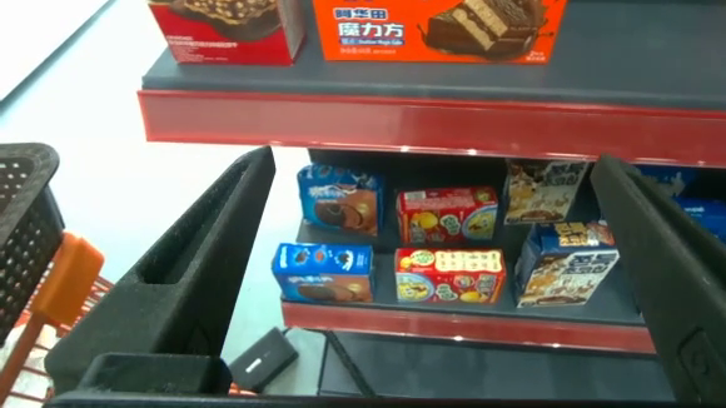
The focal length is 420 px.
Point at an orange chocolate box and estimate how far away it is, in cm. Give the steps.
Position in the image: (444, 8)
Opposite edges: (316, 10), (563, 10)
Apparent span = 563 - 316 = 247 px
Real span ~ 16.6 cm
Depth = focal length * real span / apparent span = 420 * 16.6 / 247 = 28.2 cm
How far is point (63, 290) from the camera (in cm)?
36.0
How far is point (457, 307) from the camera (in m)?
0.595
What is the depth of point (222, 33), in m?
0.296
